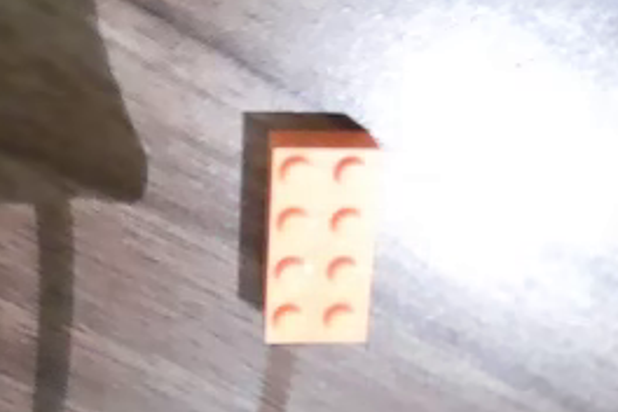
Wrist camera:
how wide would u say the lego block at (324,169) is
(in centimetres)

1.7 centimetres

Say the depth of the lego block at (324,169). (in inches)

4.9 inches

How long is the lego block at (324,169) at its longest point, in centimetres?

3.5 centimetres

